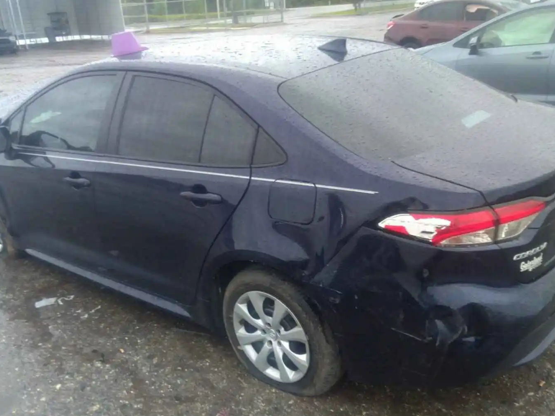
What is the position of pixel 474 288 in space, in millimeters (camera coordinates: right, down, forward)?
(770, 316, 2285)

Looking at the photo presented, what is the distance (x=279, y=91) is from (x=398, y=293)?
1103 millimetres

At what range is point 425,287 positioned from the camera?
7.56ft

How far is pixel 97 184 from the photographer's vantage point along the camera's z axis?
343 cm

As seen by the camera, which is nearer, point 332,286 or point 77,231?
point 332,286

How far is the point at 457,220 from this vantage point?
2.23m

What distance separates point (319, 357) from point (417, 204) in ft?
2.92

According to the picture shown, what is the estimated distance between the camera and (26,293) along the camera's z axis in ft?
13.7

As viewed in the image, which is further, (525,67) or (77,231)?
(525,67)

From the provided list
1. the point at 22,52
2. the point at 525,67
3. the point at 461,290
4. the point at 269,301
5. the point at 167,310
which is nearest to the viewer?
the point at 461,290

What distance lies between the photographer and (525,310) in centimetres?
233

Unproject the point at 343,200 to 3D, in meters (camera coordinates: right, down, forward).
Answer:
(0.27, -0.03, 2.43)

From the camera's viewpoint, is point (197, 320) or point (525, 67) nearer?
point (197, 320)

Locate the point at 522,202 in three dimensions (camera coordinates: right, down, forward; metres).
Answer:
(0.97, -0.02, 2.31)

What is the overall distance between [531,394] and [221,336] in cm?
162

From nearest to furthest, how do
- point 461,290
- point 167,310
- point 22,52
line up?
1. point 461,290
2. point 167,310
3. point 22,52

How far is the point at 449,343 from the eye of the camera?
2325 mm

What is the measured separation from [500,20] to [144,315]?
5942 millimetres

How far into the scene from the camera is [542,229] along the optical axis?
2.38m

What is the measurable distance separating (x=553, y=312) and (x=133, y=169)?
220cm

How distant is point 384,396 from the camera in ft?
9.46

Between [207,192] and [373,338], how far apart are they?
1062 millimetres

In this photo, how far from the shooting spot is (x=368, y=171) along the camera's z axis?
2.41 metres
